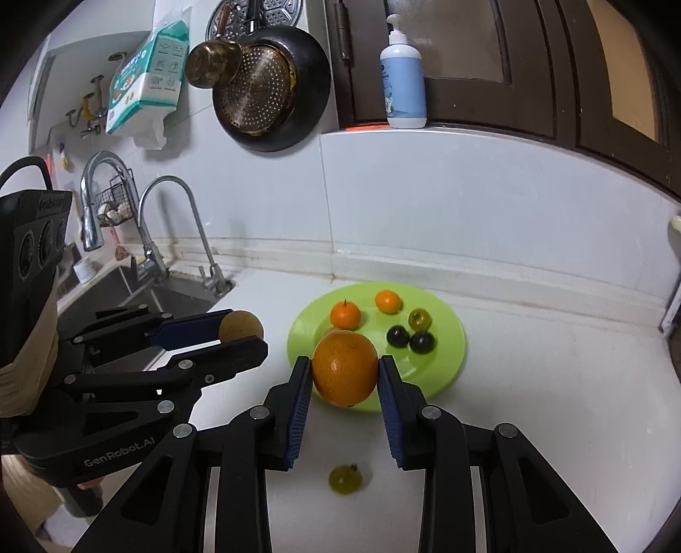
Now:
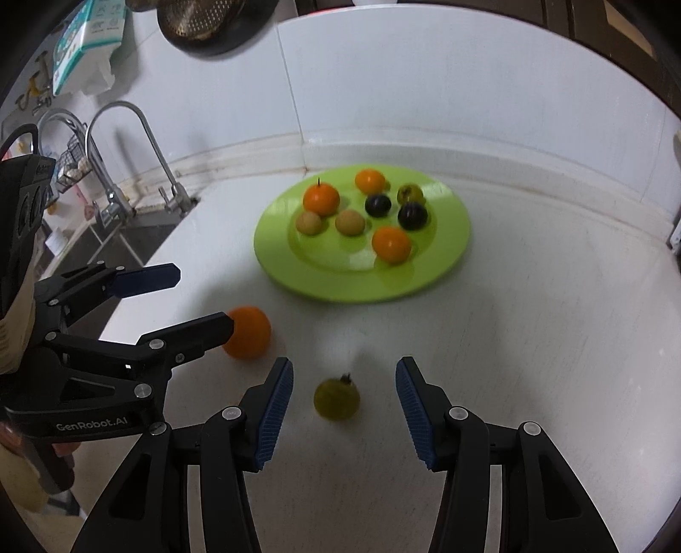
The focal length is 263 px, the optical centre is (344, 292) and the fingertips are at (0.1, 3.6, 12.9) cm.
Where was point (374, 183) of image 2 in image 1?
[391, 304]
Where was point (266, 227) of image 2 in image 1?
[298, 333]
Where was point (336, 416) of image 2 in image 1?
[344, 491]
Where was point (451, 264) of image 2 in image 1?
[446, 383]
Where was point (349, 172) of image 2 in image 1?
[371, 288]
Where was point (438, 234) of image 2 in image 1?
[438, 356]
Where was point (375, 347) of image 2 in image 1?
[379, 446]
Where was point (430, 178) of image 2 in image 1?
[438, 300]
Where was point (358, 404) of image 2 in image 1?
[361, 484]
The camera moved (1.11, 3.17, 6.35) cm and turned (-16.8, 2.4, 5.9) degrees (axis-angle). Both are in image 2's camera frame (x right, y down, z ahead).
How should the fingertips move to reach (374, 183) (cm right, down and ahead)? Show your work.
In image 1: (391, 304)
Lens distortion: too large to triangulate
Estimated depth ~ 27.9 cm
Right of the camera ~ 3.5 cm
Down from the camera ~ -12.4 cm
Offset = (right, down, depth) - fingertips = (3.5, -12.4, 27.9) - (0.1, 3.6, 12.9) = (3.4, -16.0, 15.0) cm
Would closing now pinch that exact spot? no
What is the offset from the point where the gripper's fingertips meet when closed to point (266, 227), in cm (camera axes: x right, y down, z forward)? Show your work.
In image 1: (298, 333)
Lens distortion: too large to triangulate
Estimated depth ~ 26.3 cm
Right of the camera ~ -8.2 cm
Down from the camera ~ -6.8 cm
Offset = (right, down, depth) - fingertips = (-8.2, -6.8, 26.3) - (0.1, 3.6, 12.9) = (-8.3, -10.4, 13.4) cm
Would closing now pinch that exact spot? no
